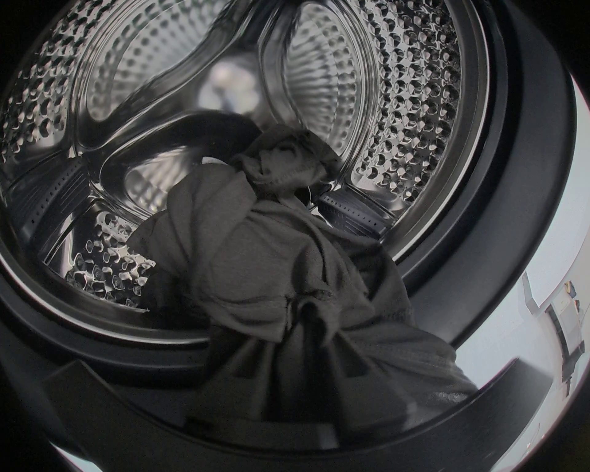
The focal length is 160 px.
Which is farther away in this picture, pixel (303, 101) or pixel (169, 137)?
pixel (303, 101)
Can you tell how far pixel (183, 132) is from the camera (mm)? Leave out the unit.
161
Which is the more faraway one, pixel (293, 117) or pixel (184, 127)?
pixel (293, 117)
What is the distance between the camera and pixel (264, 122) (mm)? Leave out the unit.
198
